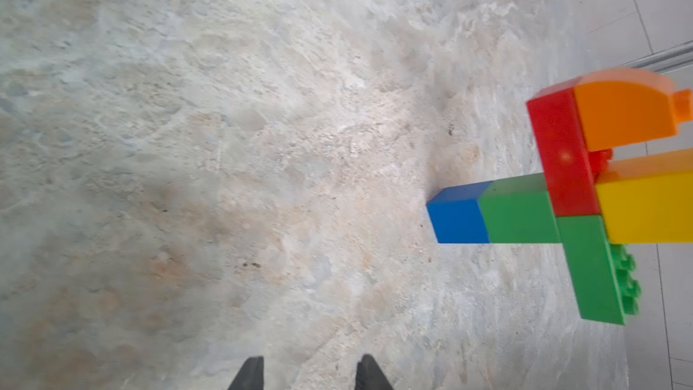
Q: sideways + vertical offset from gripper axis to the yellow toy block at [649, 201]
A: right 0.157 meters; up 0.023 meters
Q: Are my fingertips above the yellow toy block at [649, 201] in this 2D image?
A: no
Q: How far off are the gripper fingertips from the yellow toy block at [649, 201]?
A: 0.170 meters
